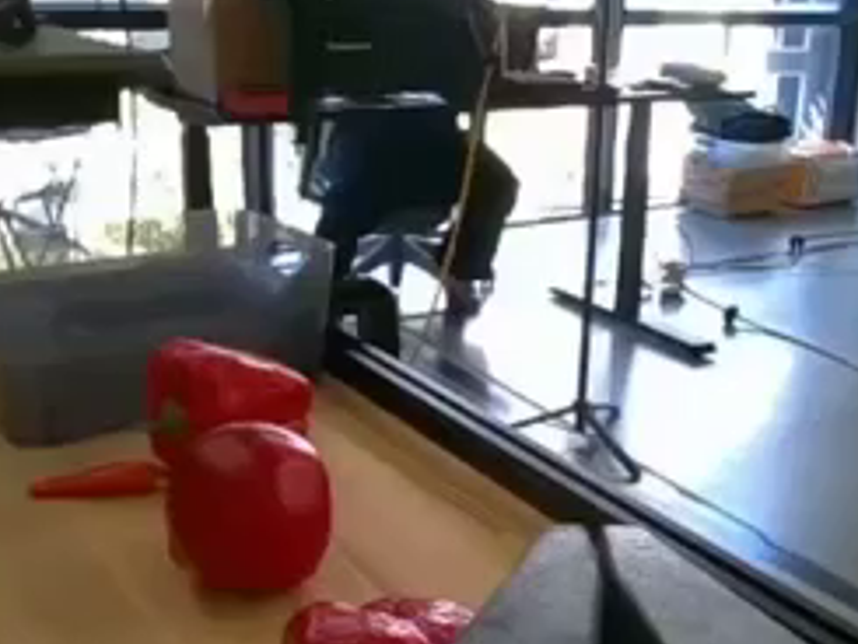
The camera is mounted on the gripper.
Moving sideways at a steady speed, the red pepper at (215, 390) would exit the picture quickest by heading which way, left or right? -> left
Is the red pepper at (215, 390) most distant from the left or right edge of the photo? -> right
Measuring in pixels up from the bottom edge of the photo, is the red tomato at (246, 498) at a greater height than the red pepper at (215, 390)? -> no
